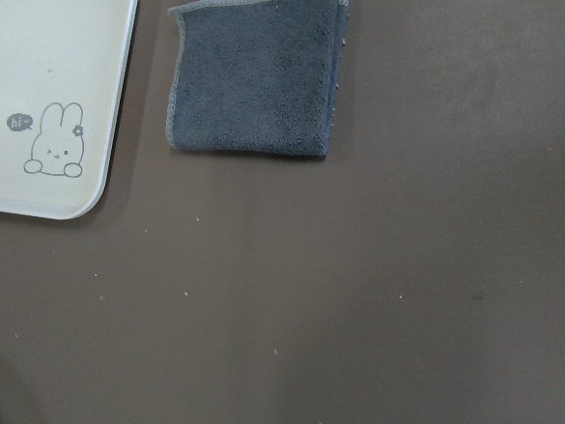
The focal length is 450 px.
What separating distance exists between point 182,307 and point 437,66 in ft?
0.817

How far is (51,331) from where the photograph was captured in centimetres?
35.6

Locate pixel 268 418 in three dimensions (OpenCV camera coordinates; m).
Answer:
(-0.009, 0.140, 0.302)

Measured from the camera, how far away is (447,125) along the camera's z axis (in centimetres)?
29.7

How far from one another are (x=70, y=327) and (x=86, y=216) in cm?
8.9

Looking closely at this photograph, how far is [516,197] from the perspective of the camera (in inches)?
11.04

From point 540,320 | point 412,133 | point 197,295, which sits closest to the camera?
point 540,320

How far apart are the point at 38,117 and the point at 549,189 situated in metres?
0.399

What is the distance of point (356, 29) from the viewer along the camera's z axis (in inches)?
12.69

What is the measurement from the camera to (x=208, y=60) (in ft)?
1.116

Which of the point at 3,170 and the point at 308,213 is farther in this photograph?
the point at 3,170

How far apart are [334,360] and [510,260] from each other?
0.128 meters

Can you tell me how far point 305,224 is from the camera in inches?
12.35

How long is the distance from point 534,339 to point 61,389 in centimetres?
33.9

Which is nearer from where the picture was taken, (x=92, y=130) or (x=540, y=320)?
(x=540, y=320)

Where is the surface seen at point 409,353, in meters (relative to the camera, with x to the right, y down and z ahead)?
(0.081, 0.090, 0.285)

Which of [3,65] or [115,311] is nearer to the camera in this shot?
[115,311]

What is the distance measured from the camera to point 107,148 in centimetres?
35.4

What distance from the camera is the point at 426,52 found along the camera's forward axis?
0.307 metres

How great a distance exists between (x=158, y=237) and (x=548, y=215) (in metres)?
0.268

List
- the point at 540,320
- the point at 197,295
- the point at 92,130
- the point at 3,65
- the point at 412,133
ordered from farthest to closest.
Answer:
the point at 3,65 > the point at 92,130 > the point at 197,295 > the point at 412,133 > the point at 540,320

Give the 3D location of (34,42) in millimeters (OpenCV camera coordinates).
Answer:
(-224, -153, 399)

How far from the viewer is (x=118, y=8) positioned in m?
0.378
